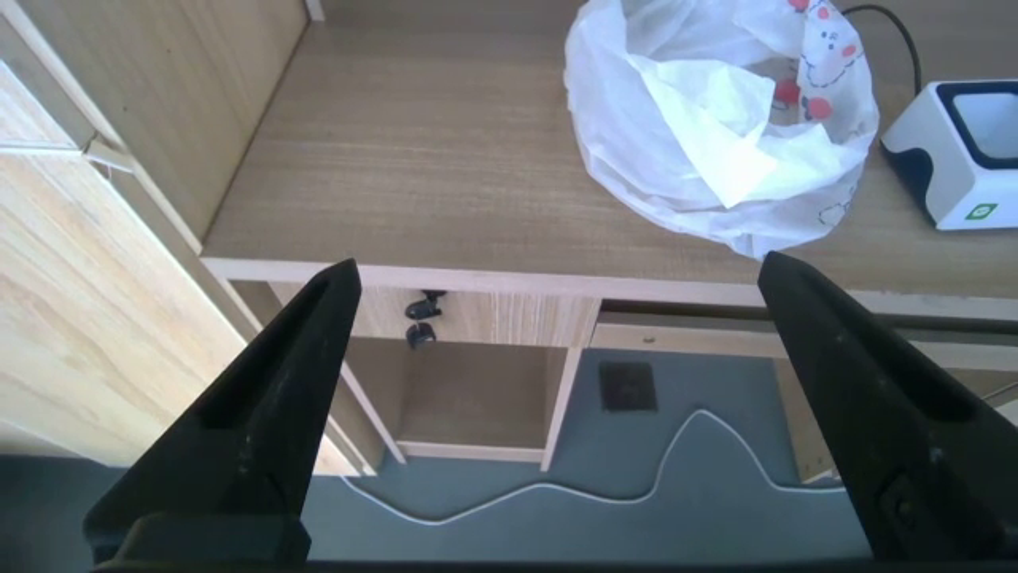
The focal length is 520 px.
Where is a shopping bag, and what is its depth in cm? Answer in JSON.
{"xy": [718, 129], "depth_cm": 34.8}
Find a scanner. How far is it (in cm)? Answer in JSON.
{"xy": [971, 152], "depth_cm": 39.6}
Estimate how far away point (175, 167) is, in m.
0.359
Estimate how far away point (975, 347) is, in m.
0.456
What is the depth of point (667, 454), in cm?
102.0
